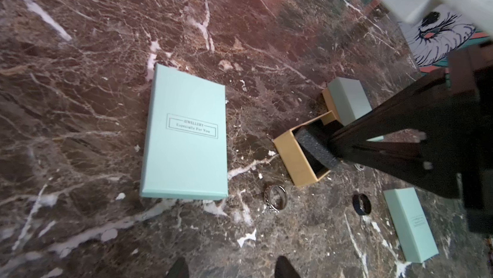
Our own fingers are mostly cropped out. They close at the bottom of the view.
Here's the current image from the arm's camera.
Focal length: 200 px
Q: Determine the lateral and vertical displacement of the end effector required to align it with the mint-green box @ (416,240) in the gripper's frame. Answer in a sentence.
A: Aligning the claw with the mint-green box @ (416,240) in the tool frame takes 22 centimetres right and 10 centimetres down.
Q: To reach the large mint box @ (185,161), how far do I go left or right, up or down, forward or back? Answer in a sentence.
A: Expressed in the hand's own frame, the displacement to the large mint box @ (185,161) is 3 centimetres left, 3 centimetres up and 4 centimetres forward.
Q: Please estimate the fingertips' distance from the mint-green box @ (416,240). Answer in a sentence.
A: The gap from the gripper tips to the mint-green box @ (416,240) is around 27 centimetres.
